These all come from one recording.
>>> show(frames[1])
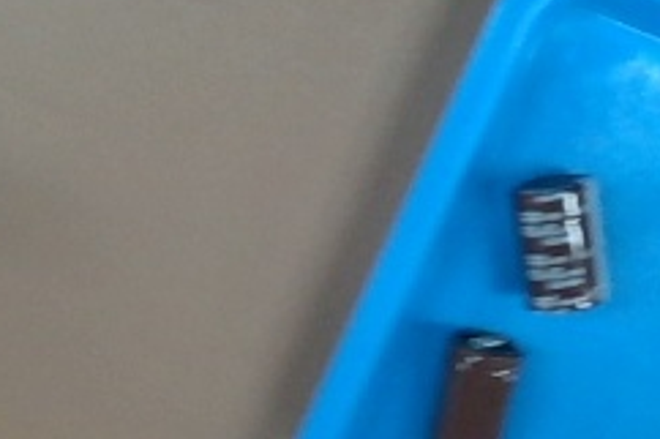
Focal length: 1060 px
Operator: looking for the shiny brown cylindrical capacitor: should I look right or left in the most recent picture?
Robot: right
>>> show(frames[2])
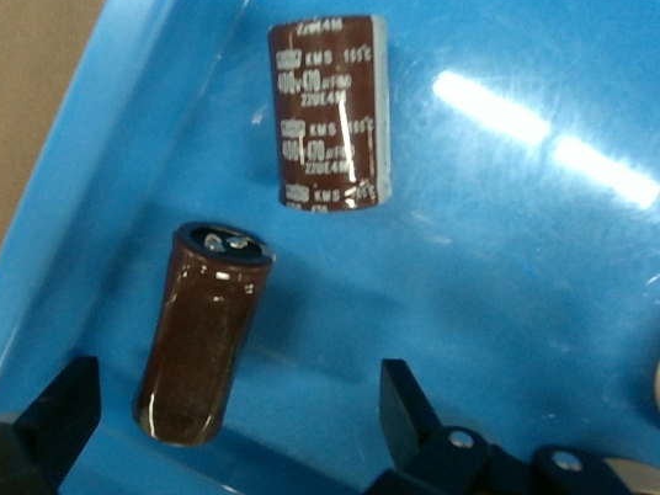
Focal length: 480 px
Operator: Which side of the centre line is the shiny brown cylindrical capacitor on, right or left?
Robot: left
